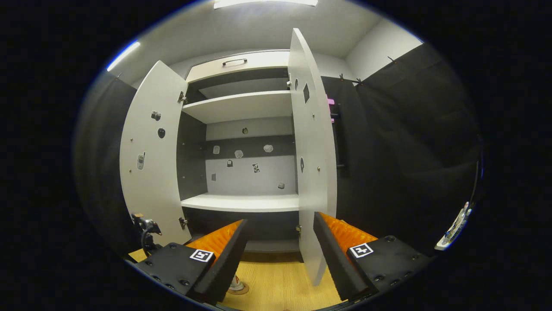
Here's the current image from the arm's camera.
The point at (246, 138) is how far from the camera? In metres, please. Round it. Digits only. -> 0.83
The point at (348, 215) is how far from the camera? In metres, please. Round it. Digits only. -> 0.93
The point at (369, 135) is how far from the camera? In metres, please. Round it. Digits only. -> 0.96
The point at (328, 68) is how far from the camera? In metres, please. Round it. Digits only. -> 1.42
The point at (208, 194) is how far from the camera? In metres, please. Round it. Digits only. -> 0.72
